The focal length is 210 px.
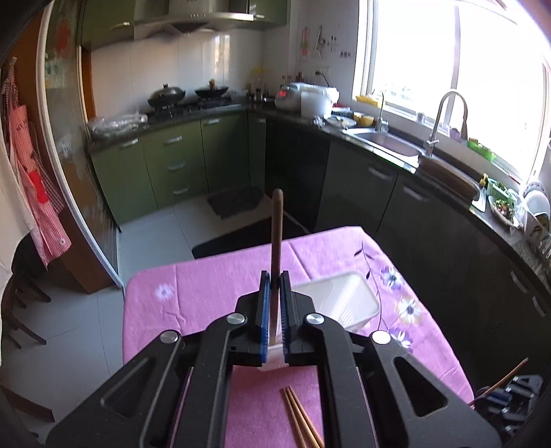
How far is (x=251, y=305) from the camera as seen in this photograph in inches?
3.52

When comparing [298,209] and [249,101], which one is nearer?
[298,209]

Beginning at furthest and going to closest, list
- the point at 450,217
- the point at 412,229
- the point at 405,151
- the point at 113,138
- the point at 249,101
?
the point at 249,101 > the point at 113,138 > the point at 405,151 > the point at 412,229 > the point at 450,217

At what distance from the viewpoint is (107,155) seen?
109.5 cm

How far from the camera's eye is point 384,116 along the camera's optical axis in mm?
1163

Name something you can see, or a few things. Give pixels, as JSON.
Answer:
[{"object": "window", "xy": [458, 65]}]

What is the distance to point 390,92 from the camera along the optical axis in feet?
3.756

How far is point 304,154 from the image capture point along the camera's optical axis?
120.9 cm

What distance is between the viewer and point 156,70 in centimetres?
128.6

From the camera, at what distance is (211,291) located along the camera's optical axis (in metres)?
0.386

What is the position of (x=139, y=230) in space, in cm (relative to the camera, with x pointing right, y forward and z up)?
(-112.7, 152.5, -3.4)

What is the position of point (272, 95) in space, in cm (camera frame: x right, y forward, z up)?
(-0.6, 184.8, 131.7)

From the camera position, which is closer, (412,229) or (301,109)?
(412,229)

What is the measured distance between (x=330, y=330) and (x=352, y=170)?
3.299 ft

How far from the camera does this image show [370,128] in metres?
1.163

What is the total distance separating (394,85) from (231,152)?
1.430 metres

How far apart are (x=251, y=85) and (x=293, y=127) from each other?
3.883ft

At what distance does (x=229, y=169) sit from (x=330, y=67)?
1.244 meters
